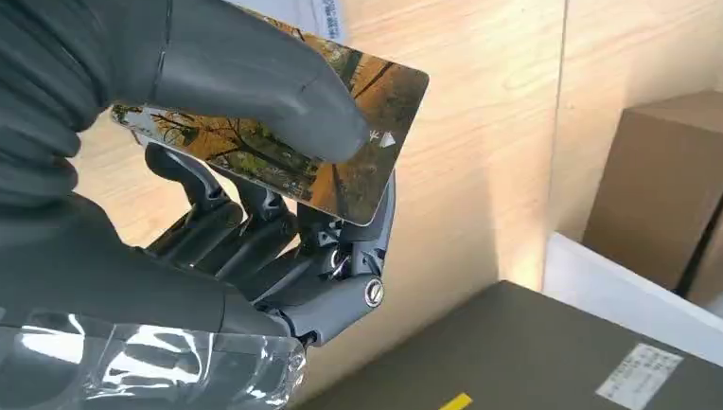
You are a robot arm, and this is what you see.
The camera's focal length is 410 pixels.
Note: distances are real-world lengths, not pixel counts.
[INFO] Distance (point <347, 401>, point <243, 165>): 33 centimetres.
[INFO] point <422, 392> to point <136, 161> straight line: 29 centimetres.
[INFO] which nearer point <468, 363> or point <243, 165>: Point <243, 165>.
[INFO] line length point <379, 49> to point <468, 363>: 28 centimetres.
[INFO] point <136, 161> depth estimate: 24 centimetres.
